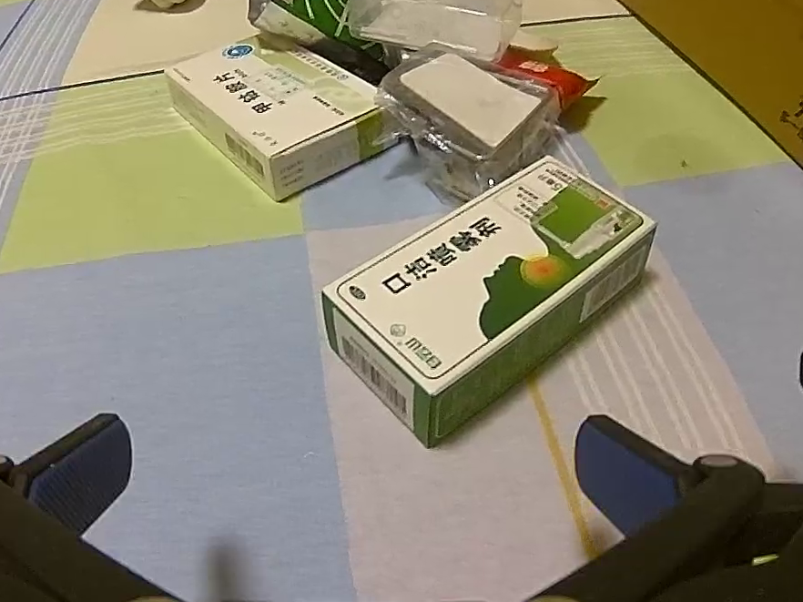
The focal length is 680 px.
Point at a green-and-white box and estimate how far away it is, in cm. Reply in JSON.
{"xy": [441, 323], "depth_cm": 20.9}
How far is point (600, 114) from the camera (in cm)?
34.2
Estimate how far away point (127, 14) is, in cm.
46.9
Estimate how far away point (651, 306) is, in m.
0.246
